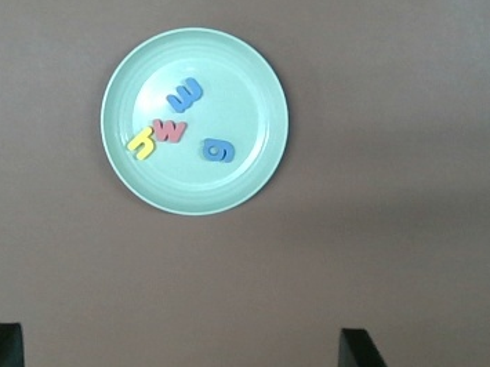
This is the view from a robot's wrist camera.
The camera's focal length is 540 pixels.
Width-wise, the green plate comes in at 199 mm.
